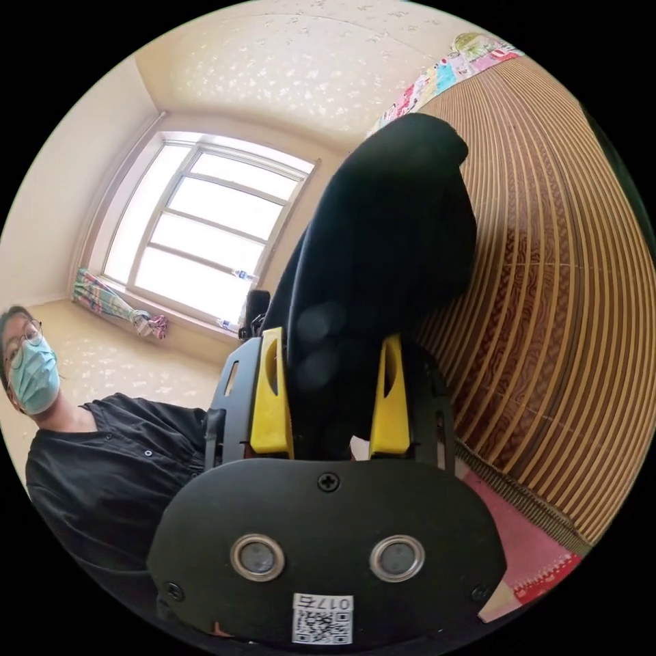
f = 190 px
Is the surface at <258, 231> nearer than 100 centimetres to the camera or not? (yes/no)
no

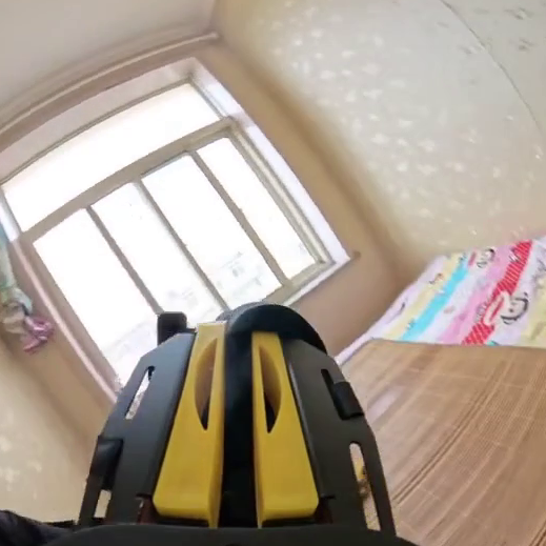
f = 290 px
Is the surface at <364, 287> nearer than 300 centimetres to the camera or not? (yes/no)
yes

